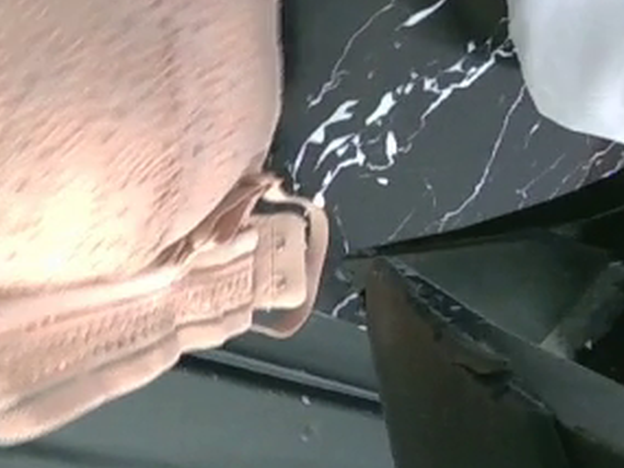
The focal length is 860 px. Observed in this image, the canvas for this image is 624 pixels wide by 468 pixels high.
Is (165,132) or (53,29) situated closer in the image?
(53,29)

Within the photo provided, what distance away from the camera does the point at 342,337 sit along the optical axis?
1.329 ft

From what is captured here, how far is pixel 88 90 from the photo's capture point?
0.175 metres

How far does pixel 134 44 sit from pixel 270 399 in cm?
24.6

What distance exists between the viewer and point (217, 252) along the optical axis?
0.258m

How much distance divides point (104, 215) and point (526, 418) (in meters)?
0.126

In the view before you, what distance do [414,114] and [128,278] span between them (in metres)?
0.160

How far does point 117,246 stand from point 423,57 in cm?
16.4

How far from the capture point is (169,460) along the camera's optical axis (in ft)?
1.244

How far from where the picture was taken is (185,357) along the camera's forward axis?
0.353 m

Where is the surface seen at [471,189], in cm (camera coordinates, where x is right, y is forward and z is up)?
(6.8, 38.6, 2.0)

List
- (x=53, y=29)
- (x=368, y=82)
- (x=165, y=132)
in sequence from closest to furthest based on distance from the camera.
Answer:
(x=53, y=29) → (x=165, y=132) → (x=368, y=82)

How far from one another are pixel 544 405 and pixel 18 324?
13.9cm

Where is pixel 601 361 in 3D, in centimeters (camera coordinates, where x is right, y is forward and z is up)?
(8.2, 26.5, -3.6)

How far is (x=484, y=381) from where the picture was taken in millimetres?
96

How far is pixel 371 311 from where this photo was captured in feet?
0.492

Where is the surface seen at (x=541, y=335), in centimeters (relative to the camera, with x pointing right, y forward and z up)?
(6.9, 27.7, -3.0)

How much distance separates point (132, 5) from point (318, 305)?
8.55 inches

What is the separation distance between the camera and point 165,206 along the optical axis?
0.204m

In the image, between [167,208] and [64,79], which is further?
[167,208]

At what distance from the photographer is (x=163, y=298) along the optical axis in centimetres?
23.5

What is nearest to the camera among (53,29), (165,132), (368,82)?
(53,29)
